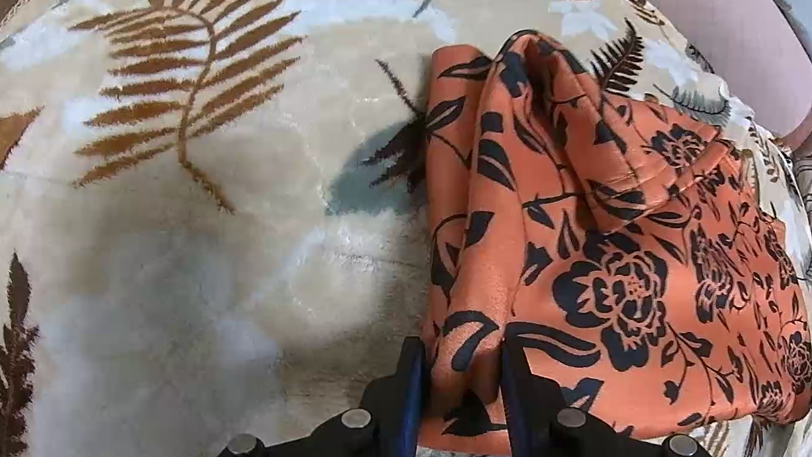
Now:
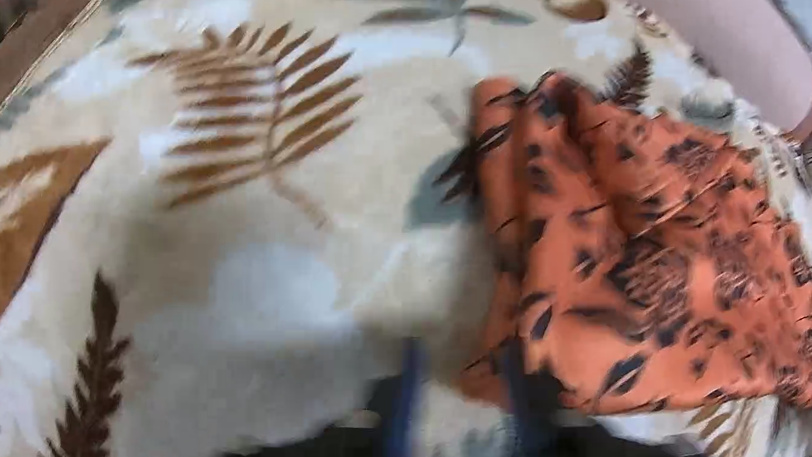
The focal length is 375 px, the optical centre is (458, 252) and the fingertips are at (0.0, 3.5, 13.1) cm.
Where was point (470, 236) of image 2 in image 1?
[404, 229]
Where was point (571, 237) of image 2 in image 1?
[525, 232]
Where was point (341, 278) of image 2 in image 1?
[239, 272]
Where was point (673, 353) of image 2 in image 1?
[641, 374]
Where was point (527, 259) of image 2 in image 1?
[467, 256]
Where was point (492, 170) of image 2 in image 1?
[440, 150]
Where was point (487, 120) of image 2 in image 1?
[443, 91]
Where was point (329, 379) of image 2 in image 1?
[221, 388]
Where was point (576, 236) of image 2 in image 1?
[532, 231]
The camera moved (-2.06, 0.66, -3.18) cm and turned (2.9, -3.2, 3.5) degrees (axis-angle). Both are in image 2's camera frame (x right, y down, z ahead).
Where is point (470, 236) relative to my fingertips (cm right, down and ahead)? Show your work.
Same point in image 1: (404, 229)
Lens distortion: small
Without the rotation = (404, 229) rotated by (-2.9, 3.2, -3.5) degrees = (425, 251)
Parallax in x = 425 - 470 = -45 px
Pixels from centre = 425 - 458 = -33 px
Depth = (focal length * move right - pixels from centre * move ahead) / parallax = (375 * (-2.06) - (-33) * (-3.18)) / (-45) = (-772.5 - 104.94) / (-45) = -877.44 / (-45) = 19.5 cm
Right of the camera = (x - centre x) * depth / focal length = (470 - 458) * 19.5 / 375 = 0.6 cm
Down from the camera = (y - centre y) * depth / focal length = (236 - 252) * 19.5 / 375 = -0.8 cm
Offset = (right, down, depth) - fingertips = (0.6, -0.8, 19.5) - (0.0, 3.5, 13.1) = (0.6, -4.3, 6.4) cm
Is that point where the fingertips would close? no
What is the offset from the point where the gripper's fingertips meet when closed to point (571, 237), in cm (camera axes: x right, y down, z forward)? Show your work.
Same point in image 1: (525, 232)
Lens distortion: too large to triangulate
Depth: about 18.3 cm
Right of the camera: about 5.7 cm
Down from the camera: about -0.7 cm
Offset = (right, down, depth) - fingertips = (5.7, -0.7, 18.3) - (0.0, 3.5, 13.1) = (5.7, -4.2, 5.2) cm
Is that point where the fingertips would close? no
